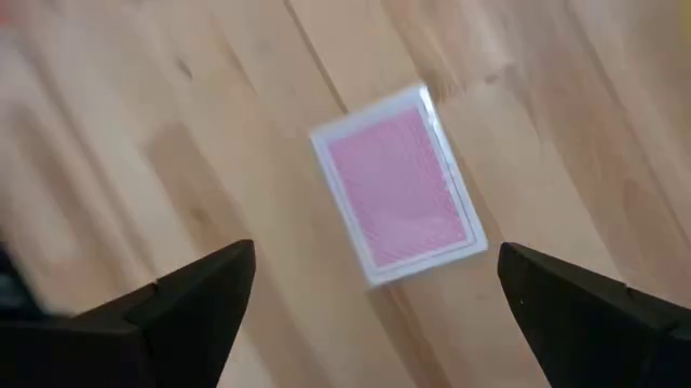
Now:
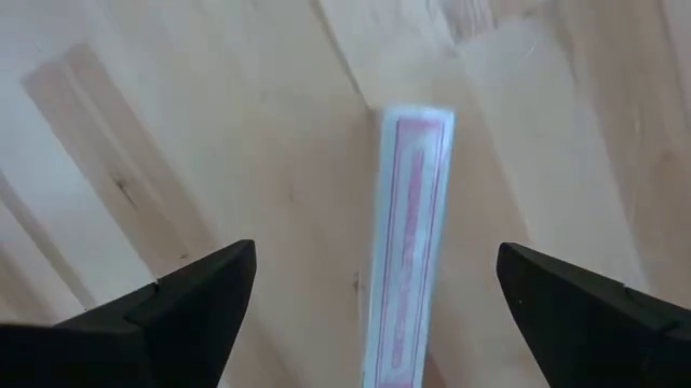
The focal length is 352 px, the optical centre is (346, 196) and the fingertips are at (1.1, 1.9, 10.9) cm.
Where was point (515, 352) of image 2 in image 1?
[515, 361]
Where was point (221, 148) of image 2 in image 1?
[267, 186]
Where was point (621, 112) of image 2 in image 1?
[580, 153]
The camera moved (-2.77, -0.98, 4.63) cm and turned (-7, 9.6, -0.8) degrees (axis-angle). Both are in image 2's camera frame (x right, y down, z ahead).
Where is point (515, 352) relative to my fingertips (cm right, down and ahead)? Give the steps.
Match in image 1: (515, 361)
Lens distortion: small
Without the rotation = (515, 361) rotated by (7, -9.6, 0.8) degrees = (440, 305)
Shift in x = 440 - 515 = -75 px
Pixels from centre = 440 - 346 = 94 px
Depth = (focal length * move right - pixels from centre * move ahead) / shift = (352 * (-2.77) - 94 * 4.63) / (-75) = (-975.04 - 435.22) / (-75) = -1410.26 / (-75) = 18.8 cm
Right of the camera: about 9.2 cm
Down from the camera: about 8.4 cm
Offset = (right, down, depth) - fingertips = (9.2, 8.4, 18.8) - (1.1, 1.9, 10.9) = (8.1, 6.5, 7.9) cm
Would closing now pinch that exact spot? no
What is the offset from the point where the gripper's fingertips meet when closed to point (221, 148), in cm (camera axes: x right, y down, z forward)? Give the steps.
Match in image 1: (267, 186)
Lens distortion: small
Without the rotation = (267, 186) rotated by (7, -9.6, 0.8) degrees = (201, 139)
Shift in x = 201 - 221 = -20 px
Pixels from centre = 201 - 346 = -145 px
Depth = (focal length * move right - pixels from centre * move ahead) / shift = (352 * (-2.77) - (-145) * 4.63) / (-20) = (-975.04 - (-671.35)) / (-20) = -303.69 / (-20) = 15.2 cm
Right of the camera = (x - centre x) * depth / focal length = (221 - 346) * 15.2 / 352 = -5.4 cm
Down from the camera = (y - centre y) * depth / focal length = (148 - 196) * 15.2 / 352 = -2.1 cm
Offset = (right, down, depth) - fingertips = (-5.4, -2.1, 15.2) - (1.1, 1.9, 10.9) = (-6.5, -4.0, 4.3) cm
Would closing now pinch that exact spot? no
